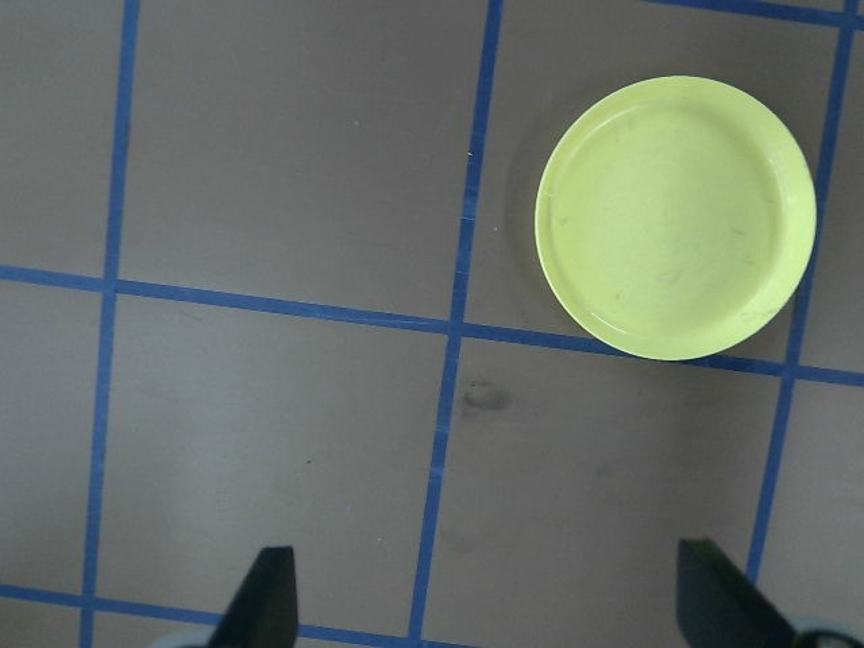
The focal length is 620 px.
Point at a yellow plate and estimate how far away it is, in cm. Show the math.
Position in the image: (677, 215)
Endpoints: (675, 77), (675, 358)
Apparent size = 358 − 77 = 281 px
Actual size ≈ 18.6 cm
Depth = focal length × actual size ÷ apparent size = 620 × 18.6 ÷ 281 = 41.0 cm
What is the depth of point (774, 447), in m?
0.445
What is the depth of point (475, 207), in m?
0.429
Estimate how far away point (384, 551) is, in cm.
45.7
